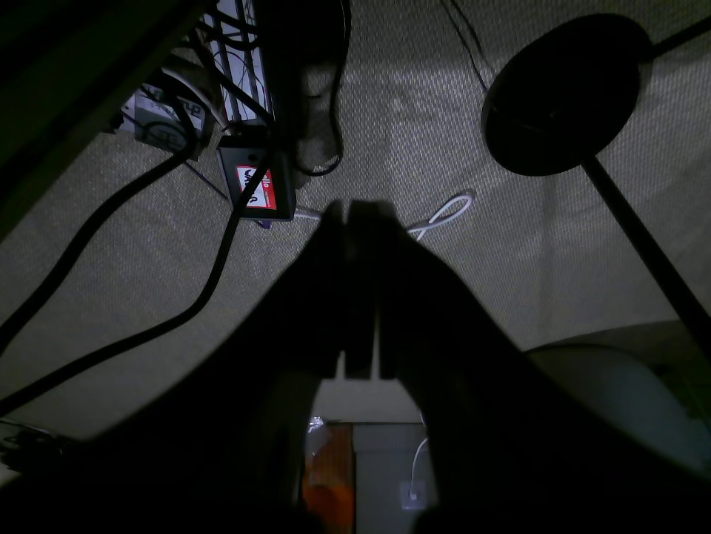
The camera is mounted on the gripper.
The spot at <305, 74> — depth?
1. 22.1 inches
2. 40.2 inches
1. 22.1 inches
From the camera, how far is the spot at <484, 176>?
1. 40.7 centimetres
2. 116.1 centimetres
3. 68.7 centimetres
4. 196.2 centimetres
3. 68.7 centimetres
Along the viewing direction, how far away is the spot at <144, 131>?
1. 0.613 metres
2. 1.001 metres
1. 0.613 metres
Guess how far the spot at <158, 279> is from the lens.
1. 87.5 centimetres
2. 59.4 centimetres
1. 87.5 centimetres
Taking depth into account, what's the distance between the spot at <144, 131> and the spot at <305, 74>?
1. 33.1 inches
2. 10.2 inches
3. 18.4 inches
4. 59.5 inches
2. 10.2 inches
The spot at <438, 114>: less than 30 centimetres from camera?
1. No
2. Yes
1. No
